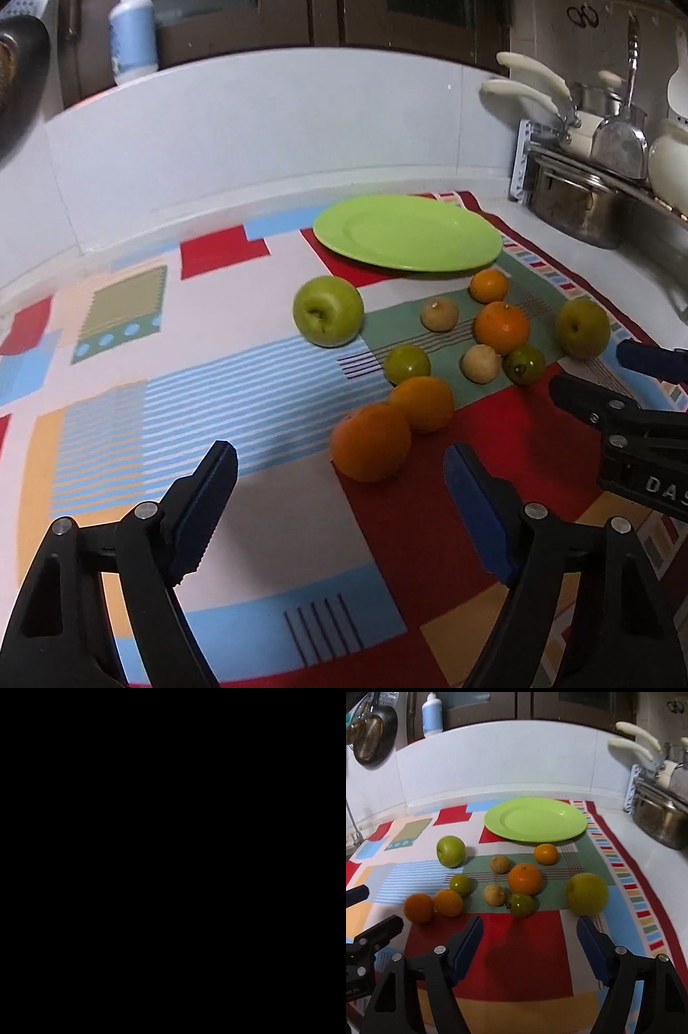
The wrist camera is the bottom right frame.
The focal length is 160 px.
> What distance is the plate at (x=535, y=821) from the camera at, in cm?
34.3 cm
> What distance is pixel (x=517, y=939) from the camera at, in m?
0.155 m
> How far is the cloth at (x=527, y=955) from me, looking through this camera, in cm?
14.2 cm
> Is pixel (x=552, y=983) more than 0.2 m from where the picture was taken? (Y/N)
N
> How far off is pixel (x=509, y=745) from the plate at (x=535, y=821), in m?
0.225 m
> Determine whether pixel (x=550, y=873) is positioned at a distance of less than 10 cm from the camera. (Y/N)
N
